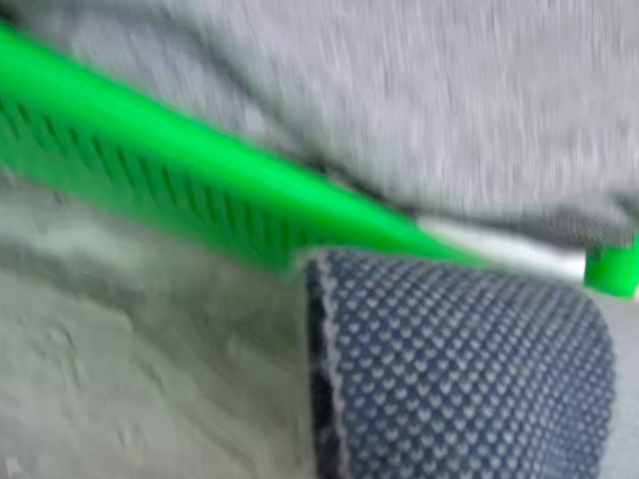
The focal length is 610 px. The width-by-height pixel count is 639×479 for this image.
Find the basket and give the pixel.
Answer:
[2, 100]

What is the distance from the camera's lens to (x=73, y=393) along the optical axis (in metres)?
0.244

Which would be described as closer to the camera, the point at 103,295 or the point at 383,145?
the point at 383,145

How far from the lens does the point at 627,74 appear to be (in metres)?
0.232

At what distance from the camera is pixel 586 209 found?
228 mm

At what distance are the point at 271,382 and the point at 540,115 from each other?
0.152m

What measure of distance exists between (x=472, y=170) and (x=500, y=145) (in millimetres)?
15

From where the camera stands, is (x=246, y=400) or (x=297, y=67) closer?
(x=297, y=67)

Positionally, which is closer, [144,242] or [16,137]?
[16,137]

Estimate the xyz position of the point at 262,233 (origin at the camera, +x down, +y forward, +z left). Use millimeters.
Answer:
(-1, 245, 19)

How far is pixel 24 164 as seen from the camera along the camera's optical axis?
259mm

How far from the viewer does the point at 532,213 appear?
22.5cm

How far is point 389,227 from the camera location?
8.07 inches

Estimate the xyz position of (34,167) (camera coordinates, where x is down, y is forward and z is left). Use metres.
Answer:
(-0.023, 0.258, 0.098)

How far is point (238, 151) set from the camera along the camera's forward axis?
196 millimetres

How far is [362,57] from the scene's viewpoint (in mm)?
209

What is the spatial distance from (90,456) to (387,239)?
12.5cm

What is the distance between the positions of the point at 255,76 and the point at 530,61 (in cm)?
10.9
